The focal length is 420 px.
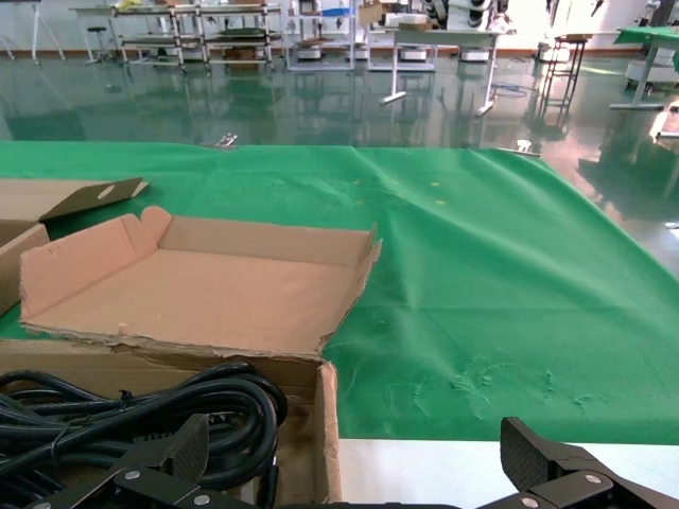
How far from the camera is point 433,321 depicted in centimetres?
34.9

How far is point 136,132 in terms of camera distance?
294.6cm

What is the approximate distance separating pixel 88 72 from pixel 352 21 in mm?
2876

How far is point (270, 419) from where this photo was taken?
228mm

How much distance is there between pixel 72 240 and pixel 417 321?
30.5 centimetres

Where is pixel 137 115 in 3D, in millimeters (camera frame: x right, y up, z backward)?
(-1624, 1124, -3279)

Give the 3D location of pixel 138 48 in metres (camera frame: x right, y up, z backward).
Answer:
(-2.289, 2.346, -4.634)

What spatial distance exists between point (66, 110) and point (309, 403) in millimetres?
4051

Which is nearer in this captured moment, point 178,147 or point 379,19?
point 178,147

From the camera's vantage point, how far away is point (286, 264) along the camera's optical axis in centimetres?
41.8

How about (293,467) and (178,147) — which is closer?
(293,467)

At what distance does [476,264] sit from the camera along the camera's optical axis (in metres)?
0.42

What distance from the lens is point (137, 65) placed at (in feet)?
15.42

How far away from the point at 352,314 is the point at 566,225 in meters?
0.29

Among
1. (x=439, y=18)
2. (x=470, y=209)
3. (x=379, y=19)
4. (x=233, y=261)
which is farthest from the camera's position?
(x=379, y=19)

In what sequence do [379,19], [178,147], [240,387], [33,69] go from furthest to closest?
[33,69]
[379,19]
[178,147]
[240,387]

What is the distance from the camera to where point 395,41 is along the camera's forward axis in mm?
2934

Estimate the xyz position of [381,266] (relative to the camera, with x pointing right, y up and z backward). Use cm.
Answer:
(4.0, -1.0, -41.8)

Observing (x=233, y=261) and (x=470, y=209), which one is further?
(x=470, y=209)

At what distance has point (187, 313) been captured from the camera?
322 millimetres

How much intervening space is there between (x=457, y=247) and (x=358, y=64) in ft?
14.43

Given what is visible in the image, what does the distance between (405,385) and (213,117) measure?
3.29 metres

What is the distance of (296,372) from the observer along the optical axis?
265mm
